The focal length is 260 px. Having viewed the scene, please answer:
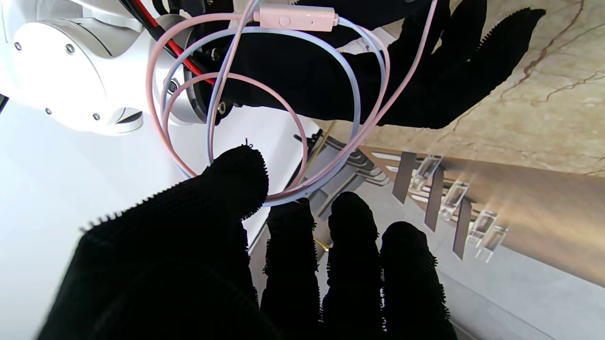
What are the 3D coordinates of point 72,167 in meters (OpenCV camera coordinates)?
(-0.702, -0.037, 0.804)

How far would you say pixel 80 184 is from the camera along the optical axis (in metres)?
0.848

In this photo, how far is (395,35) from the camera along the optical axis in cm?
30.3

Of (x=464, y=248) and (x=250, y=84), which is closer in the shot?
(x=250, y=84)

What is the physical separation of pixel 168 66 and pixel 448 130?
0.440m

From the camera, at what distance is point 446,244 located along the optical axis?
1.613 feet

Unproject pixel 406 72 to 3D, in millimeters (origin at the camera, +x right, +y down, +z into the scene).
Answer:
(61, -58, 140)

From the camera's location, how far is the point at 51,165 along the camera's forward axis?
2.487 feet

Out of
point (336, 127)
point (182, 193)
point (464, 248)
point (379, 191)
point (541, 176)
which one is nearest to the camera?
point (182, 193)

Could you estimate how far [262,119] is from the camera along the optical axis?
143.4 cm

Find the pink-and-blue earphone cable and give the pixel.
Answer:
(298,18)

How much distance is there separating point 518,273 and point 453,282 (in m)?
0.098

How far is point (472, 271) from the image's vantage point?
1.425ft

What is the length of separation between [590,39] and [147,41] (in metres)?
0.326

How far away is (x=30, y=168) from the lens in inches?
28.42

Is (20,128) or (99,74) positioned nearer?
(99,74)

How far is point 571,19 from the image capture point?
18.9 centimetres

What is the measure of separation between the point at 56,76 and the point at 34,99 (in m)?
0.035
